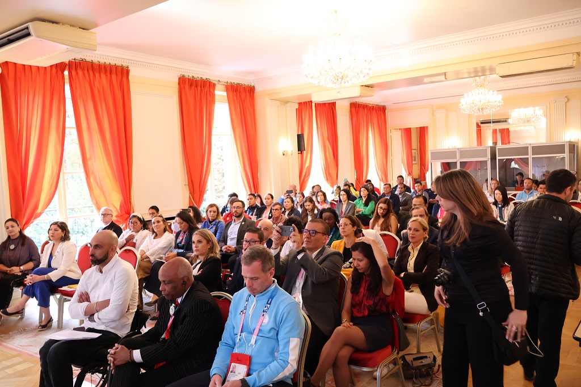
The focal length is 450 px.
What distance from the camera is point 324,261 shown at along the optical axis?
3172 millimetres

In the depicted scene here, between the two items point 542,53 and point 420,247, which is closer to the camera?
point 420,247

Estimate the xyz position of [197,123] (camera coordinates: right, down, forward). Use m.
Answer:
(-1.89, -1.42, 9.14)

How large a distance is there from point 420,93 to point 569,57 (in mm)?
7220

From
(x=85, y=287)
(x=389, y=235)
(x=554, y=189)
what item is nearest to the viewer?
(x=554, y=189)

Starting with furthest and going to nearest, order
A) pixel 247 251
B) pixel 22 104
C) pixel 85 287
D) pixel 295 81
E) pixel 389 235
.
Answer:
pixel 295 81 > pixel 22 104 > pixel 389 235 > pixel 85 287 > pixel 247 251

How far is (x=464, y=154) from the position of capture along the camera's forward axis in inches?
515

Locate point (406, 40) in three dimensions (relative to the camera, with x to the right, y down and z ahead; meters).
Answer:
(2.08, -2.74, 8.06)

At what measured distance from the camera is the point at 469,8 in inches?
258

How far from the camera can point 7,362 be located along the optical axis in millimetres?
4109

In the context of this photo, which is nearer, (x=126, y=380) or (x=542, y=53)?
(x=126, y=380)

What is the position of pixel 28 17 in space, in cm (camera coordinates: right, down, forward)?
(-260, -174, 446)

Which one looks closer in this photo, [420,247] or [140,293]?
[420,247]

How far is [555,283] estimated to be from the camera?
9.26 feet

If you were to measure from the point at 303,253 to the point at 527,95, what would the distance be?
1278 centimetres

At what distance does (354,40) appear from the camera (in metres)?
7.87

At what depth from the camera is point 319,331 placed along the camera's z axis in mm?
3012

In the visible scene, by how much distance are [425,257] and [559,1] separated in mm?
4856

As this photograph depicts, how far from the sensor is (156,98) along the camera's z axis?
338 inches

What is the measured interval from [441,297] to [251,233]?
203 cm

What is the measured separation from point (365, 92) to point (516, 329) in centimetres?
760

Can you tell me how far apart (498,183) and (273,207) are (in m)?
3.95

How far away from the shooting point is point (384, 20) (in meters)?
6.93
